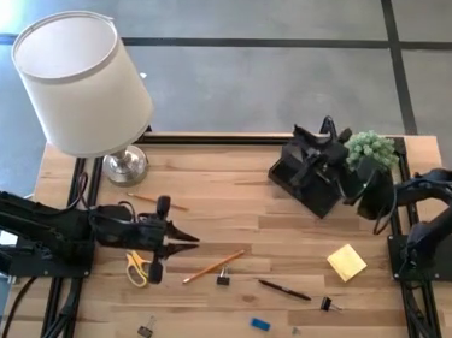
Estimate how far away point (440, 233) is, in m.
0.840
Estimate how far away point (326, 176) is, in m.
0.903
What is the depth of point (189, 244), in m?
0.846
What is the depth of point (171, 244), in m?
0.822
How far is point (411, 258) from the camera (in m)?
0.942
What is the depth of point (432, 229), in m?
0.845
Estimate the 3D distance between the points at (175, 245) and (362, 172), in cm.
42.9
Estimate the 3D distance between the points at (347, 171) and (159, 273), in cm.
48.0
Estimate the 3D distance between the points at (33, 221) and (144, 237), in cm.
21.3
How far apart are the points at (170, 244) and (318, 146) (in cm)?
41.5
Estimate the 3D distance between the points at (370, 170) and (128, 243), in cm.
53.5
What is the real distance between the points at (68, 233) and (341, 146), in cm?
60.3
